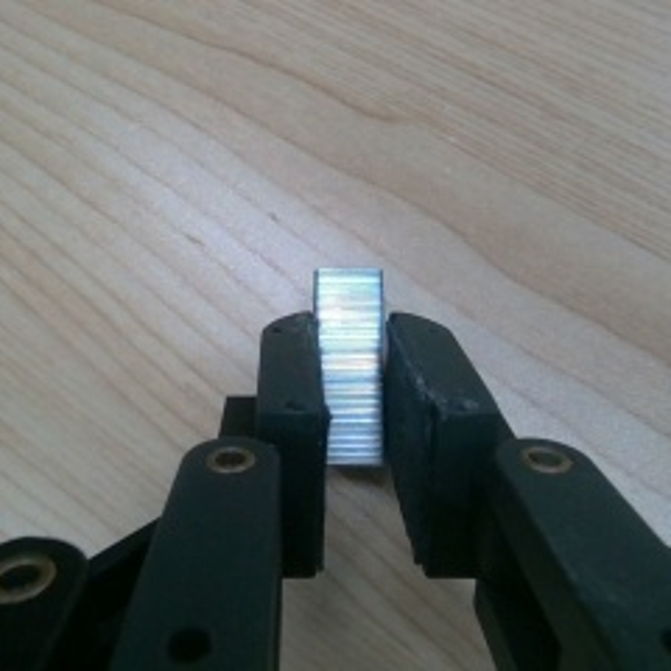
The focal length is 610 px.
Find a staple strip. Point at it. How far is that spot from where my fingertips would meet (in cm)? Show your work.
Where the fingertips would meet: at (351, 370), depth ≈ 11.2 cm
Staple strip: at (350, 367), depth ≈ 9.5 cm
Forward = object depth − fingertip depth = 9.5 − 11.2 = -1.7 cm
Right of the fingertips ≈ -0.1 cm
Down from the fingertips ≈ -0.1 cm
Total distance = √(forward² + right² + down²) = √((-1.7)² + (-0.1)² + (-0.1)²) = 1.7 cm
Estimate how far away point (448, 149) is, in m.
0.131
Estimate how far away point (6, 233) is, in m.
0.136
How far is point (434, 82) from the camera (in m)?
0.138
